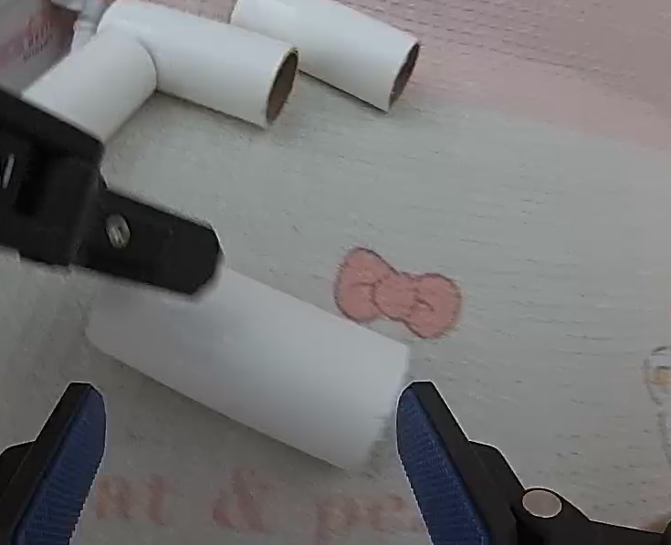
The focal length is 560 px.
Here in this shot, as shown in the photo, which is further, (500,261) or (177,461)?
(500,261)

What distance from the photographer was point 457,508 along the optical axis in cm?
8.5

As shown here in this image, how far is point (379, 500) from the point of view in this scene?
0.181 meters

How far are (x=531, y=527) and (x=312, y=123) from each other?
0.235 metres

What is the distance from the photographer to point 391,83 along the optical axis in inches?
10.71

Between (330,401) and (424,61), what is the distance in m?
0.245

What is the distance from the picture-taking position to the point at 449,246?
9.84 inches

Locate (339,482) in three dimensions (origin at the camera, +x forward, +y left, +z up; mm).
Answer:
(182, -3, -71)

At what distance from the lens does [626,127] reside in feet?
1.152

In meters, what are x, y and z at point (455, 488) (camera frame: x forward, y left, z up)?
(0.087, -0.021, -0.036)

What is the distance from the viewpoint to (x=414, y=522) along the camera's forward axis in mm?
179

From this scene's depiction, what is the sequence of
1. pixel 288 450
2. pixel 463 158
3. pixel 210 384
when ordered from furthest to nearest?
pixel 463 158 > pixel 288 450 > pixel 210 384

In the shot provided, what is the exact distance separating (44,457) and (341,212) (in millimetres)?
185

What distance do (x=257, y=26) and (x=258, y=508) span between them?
0.232m

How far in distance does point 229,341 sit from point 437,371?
0.092m

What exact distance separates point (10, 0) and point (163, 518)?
239mm

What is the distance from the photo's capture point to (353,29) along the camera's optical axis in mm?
271

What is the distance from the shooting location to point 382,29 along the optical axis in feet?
0.894

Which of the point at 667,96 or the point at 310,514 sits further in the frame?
the point at 667,96

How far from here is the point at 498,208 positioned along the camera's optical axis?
0.889ft

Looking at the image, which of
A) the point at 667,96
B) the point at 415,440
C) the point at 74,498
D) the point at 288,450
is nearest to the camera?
the point at 74,498

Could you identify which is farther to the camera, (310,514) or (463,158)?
(463,158)

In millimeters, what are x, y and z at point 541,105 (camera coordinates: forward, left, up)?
(354, -144, 110)
